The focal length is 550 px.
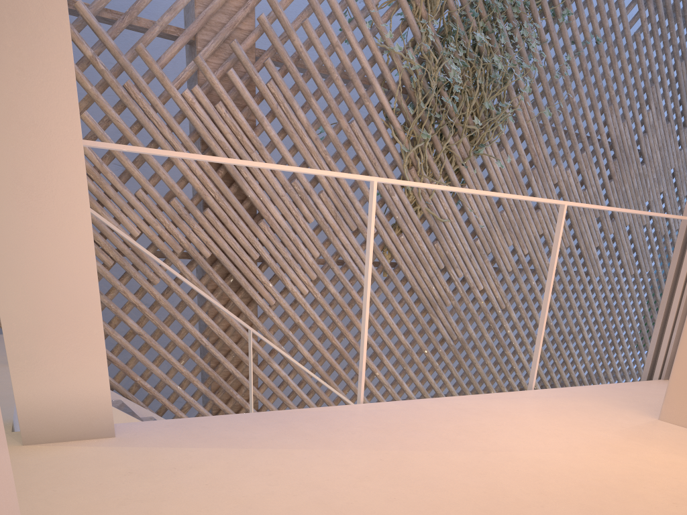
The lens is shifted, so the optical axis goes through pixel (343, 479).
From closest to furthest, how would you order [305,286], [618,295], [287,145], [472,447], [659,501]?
[659,501], [472,447], [305,286], [287,145], [618,295]

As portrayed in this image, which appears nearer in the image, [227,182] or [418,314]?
[227,182]

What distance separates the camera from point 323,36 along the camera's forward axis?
3615 millimetres

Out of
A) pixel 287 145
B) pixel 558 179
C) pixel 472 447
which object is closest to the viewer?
pixel 472 447

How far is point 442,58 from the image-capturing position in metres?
2.61

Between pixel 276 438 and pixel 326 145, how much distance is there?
205 cm

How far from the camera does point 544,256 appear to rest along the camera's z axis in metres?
3.45

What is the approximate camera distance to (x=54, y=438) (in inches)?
38.1

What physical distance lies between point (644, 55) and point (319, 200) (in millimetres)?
2459

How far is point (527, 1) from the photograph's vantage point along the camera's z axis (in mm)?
2773

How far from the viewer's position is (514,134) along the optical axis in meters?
3.00

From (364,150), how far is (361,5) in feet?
6.36

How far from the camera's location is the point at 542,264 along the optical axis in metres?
3.46

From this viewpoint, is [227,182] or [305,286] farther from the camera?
[305,286]

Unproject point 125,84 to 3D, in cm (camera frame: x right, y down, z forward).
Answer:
(-78, -141, 197)

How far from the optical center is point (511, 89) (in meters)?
2.89

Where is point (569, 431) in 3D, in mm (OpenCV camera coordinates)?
(492, -104, 1200)

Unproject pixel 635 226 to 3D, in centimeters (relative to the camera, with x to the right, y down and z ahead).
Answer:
(204, -177, 386)

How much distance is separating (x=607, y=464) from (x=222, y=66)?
2.20m

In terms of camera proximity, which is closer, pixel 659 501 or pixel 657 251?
pixel 659 501

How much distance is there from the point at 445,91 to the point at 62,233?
99.7 inches

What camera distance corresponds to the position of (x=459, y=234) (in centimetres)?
302

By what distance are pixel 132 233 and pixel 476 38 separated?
1891 millimetres
